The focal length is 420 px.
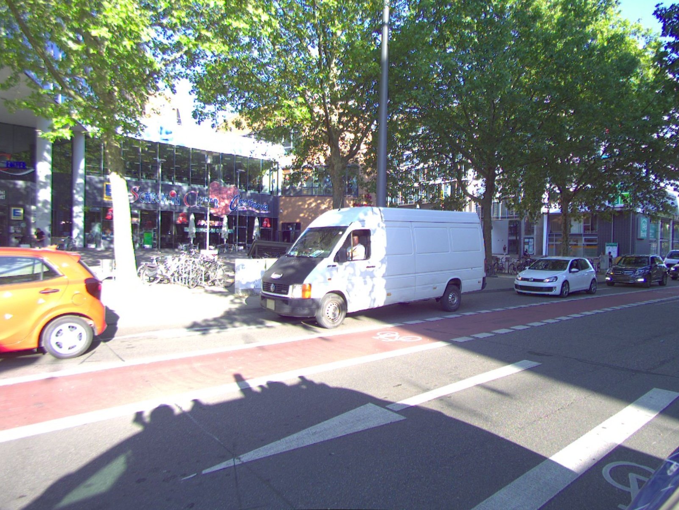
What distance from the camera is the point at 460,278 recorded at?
11.4 meters

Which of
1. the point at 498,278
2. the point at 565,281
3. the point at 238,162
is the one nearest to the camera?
the point at 565,281

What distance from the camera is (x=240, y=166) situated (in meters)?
50.6

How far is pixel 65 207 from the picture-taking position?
113 feet

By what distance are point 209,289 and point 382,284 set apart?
6.60 meters

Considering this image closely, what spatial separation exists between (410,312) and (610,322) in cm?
436

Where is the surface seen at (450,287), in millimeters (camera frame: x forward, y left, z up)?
(10829, -2864, -808)

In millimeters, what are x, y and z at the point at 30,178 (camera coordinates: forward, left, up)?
(33038, 24212, 5745)

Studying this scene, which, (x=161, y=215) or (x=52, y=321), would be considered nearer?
(x=52, y=321)

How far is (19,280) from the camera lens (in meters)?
6.45

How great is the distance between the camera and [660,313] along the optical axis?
10.5 meters

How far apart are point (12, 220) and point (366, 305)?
30157mm

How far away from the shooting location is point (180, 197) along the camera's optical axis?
131ft

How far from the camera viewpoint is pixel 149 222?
1516 inches

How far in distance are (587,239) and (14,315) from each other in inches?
2477

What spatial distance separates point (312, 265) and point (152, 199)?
3492 centimetres

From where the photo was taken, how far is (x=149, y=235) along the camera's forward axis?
38.6 metres

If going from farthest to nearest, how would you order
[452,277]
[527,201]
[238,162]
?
[238,162]
[527,201]
[452,277]

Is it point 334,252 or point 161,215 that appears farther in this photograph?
point 161,215

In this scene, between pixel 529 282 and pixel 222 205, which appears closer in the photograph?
pixel 529 282

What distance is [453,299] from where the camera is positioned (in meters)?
10.9

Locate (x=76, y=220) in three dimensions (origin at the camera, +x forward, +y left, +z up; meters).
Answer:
(34.08, 21.28, 2.66)

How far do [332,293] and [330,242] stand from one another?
192cm
